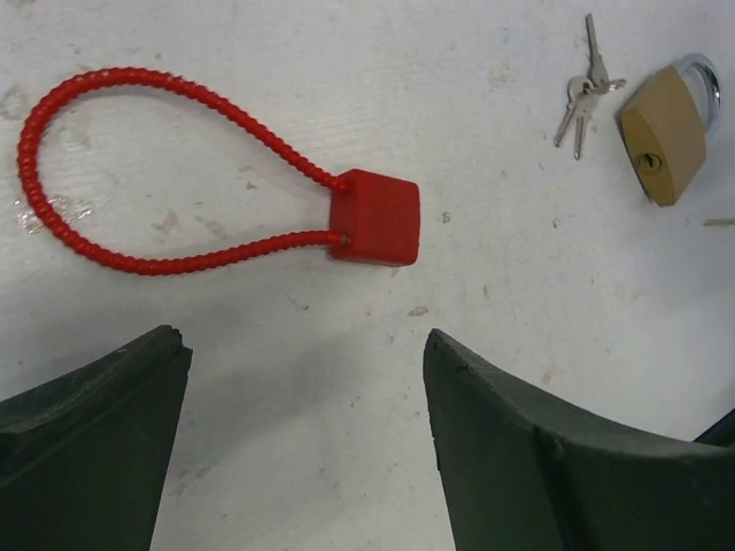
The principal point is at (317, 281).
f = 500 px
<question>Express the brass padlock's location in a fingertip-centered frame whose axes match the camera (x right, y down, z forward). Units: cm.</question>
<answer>[20.8, -11.4, 13.3]</answer>
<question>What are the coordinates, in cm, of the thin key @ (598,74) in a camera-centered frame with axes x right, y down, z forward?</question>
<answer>[15.6, -11.5, 27.3]</answer>
